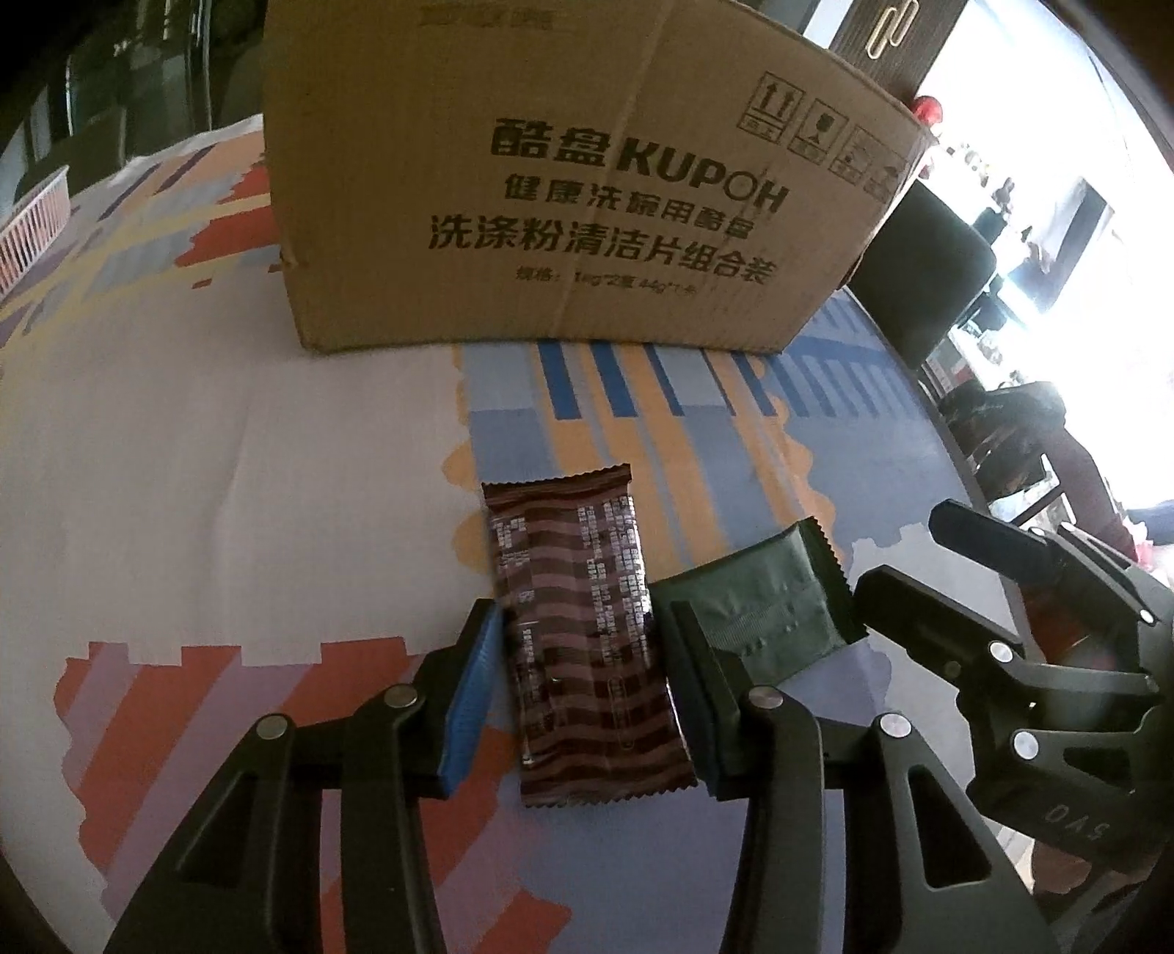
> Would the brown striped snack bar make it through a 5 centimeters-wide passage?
yep
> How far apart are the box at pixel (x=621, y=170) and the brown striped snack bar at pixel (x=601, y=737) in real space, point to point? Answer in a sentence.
The distance of the box at pixel (x=621, y=170) from the brown striped snack bar at pixel (x=601, y=737) is about 16.3 centimeters.
